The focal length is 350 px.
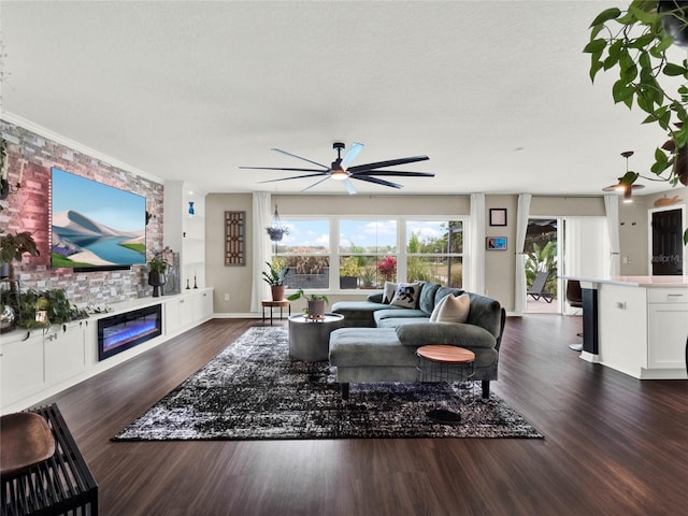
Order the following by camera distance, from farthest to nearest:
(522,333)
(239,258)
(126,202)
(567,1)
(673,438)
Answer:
(239,258)
(522,333)
(126,202)
(673,438)
(567,1)

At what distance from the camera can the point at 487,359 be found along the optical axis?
3014mm

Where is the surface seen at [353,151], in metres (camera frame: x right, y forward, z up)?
(0.08, 3.21, 0.98)

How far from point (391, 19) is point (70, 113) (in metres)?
2.94

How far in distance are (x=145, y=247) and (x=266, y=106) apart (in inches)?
132

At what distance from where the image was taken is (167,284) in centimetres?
546

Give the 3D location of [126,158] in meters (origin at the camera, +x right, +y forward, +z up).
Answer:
(-2.78, 4.47, 1.27)

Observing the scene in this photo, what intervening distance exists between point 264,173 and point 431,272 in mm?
3918

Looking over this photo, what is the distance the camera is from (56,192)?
3.52 meters

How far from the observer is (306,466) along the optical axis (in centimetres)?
211

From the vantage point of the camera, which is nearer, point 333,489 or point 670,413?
point 333,489

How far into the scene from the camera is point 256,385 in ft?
10.9

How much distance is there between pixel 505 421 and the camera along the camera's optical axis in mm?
2629

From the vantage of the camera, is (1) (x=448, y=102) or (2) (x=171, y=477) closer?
(2) (x=171, y=477)

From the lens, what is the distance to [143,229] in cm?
505

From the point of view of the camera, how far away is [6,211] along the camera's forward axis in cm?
308

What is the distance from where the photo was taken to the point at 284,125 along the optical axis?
132 inches

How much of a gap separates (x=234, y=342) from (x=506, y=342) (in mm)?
3851

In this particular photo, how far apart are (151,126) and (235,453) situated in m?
3.02

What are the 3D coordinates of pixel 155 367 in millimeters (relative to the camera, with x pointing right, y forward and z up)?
(-2091, 3881, -1209)

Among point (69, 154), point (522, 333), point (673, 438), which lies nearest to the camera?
point (673, 438)

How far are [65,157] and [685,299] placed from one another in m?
6.54
